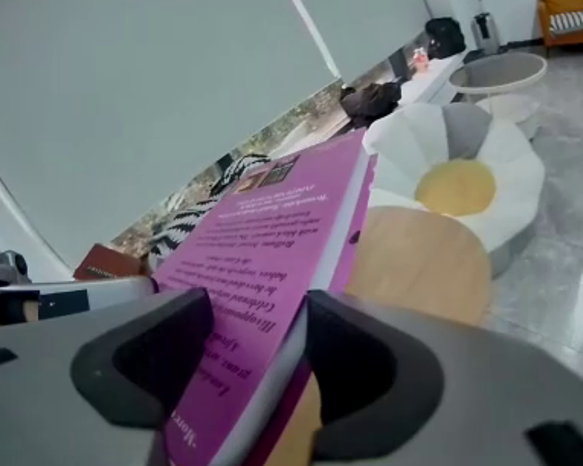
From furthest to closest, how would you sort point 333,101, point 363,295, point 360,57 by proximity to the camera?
point 333,101
point 360,57
point 363,295

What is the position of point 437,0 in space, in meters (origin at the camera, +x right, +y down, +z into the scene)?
(1.573, -2.107, 1.378)

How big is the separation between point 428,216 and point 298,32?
3.648ft

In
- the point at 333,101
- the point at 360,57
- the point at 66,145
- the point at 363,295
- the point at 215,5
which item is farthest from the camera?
the point at 333,101

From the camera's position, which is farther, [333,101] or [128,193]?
[333,101]

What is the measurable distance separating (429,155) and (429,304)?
0.90 metres

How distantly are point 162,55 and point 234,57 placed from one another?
334mm

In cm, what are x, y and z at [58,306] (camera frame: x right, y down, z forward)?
(-12.6, 5.0, 9.2)

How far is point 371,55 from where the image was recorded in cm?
124.1

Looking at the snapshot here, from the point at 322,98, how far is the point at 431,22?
1.52 metres

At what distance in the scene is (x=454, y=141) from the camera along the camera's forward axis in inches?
39.14

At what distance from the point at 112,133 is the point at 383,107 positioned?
4.583 ft

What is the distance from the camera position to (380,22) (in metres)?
1.21

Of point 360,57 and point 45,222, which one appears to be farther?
point 360,57

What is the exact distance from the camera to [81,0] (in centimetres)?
38.5

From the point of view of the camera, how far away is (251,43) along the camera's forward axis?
0.85 metres

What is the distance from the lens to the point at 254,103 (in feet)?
3.17

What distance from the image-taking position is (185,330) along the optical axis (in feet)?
0.31

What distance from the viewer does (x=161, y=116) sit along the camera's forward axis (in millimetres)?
776

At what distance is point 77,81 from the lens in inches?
21.13

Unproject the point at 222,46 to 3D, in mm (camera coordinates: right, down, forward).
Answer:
(-295, -836, 787)

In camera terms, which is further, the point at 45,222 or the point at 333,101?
the point at 333,101

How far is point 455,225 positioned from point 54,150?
54.93 inches
